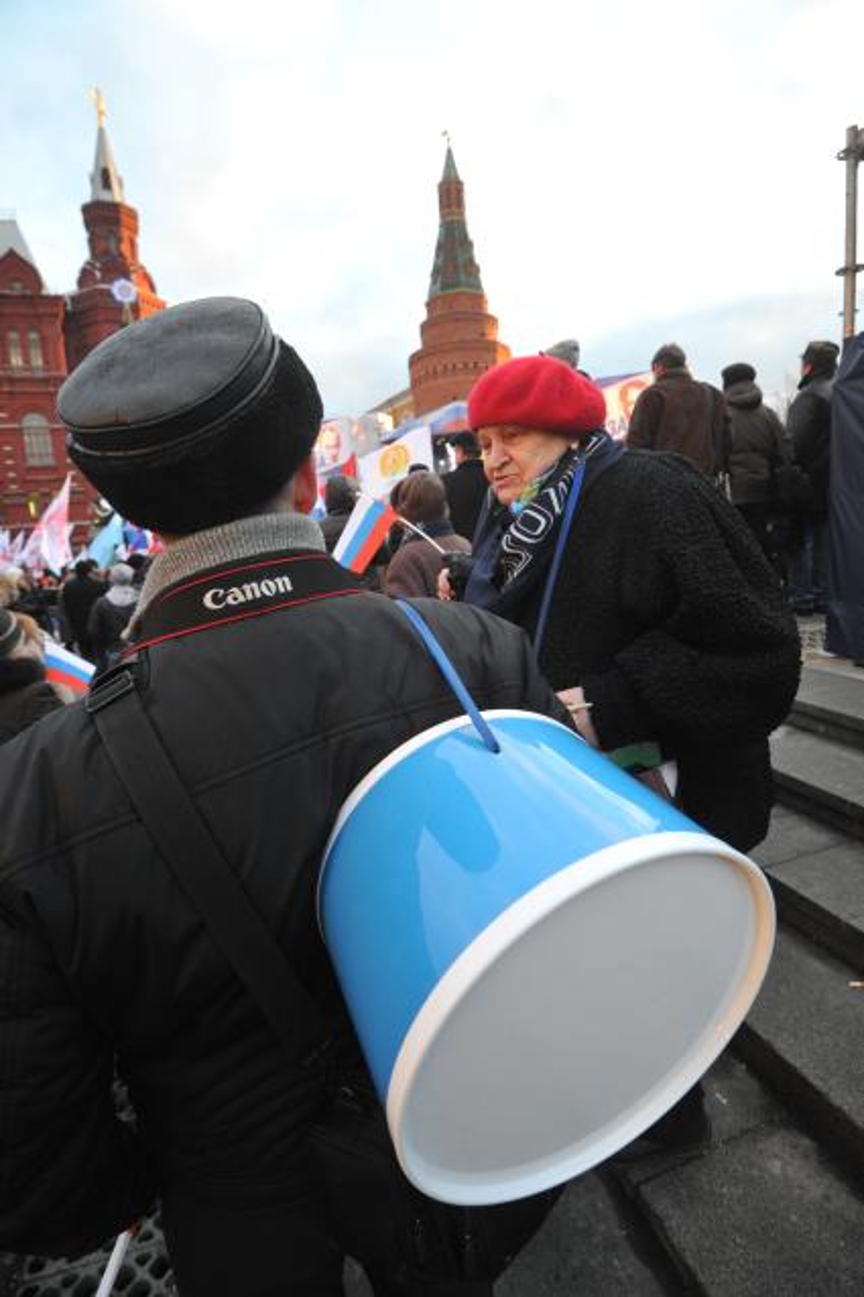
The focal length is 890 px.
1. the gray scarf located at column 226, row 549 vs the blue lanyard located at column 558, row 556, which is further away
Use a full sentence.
Depth comparison of the gray scarf located at column 226, row 549 and the blue lanyard located at column 558, row 556: the farther is the blue lanyard.
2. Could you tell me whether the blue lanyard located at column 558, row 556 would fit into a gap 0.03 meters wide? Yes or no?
yes
